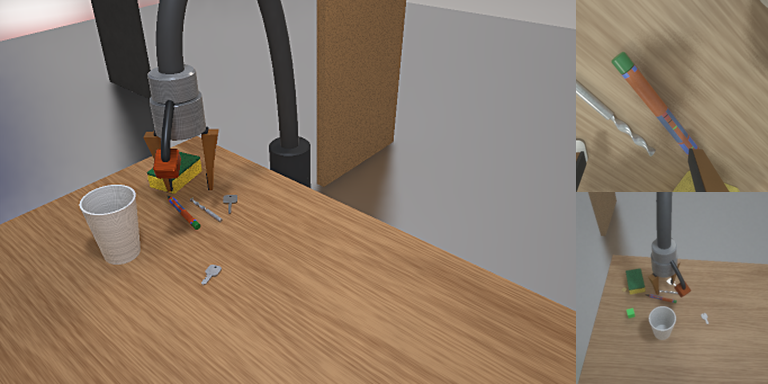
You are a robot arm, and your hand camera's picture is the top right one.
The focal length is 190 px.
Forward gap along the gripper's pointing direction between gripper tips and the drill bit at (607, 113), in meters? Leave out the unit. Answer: 0.042
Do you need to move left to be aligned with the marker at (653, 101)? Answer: No.
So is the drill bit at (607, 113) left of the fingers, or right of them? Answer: left
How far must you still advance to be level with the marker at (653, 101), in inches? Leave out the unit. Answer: 1.5
